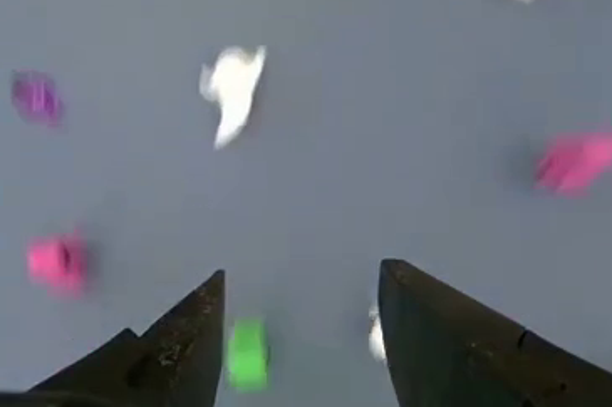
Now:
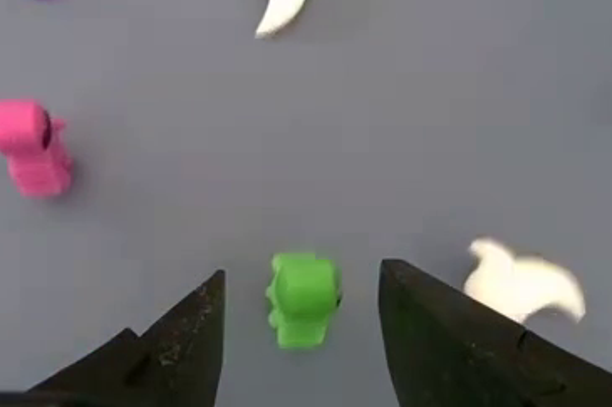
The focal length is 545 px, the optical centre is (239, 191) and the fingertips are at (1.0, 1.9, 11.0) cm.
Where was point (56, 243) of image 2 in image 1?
[82, 321]
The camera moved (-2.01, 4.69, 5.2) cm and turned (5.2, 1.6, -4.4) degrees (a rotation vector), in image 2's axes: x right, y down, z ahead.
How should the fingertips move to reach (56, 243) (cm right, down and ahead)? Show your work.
Match in image 1: (82, 321)
Lens distortion: small
With the camera's turn undone = (82, 321) rotated by (-5.2, -1.6, 4.4) degrees = (49, 362)
Parallax in y = 362 − 243 = 119 px
Pixels from centre = 362 − 191 = 171 px
Depth = (focal length × move down − pixels from centre × move ahead) / parallax = (545 × 4.69 − 171 × 5.2) / 119 = (2556.05 − 889.2) / 119 = 1666.85 / 119 = 14.0 cm
Right of the camera = (x − centre x) × depth / focal length = (56 − 239) × 14.0 / 545 = -4.7 cm
Down from the camera = (y − centre y) × depth / focal length = (243 − 191) × 14.0 / 545 = 1.3 cm
Offset = (right, down, depth) − fingertips = (-4.7, 1.3, 14.0) − (1.0, 1.9, 11.0) = (-5.7, -0.6, 3.0) cm
If I closed now, would that point be between the fingertips? no
